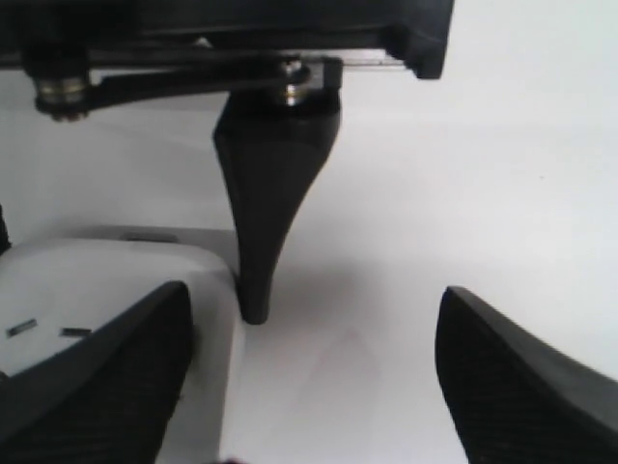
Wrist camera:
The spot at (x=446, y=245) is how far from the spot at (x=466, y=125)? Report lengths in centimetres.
4.3 cm

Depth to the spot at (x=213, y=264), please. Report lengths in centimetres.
12.3 cm

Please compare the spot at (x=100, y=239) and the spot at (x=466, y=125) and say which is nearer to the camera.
The spot at (x=100, y=239)

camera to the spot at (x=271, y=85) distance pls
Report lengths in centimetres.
8.4 cm

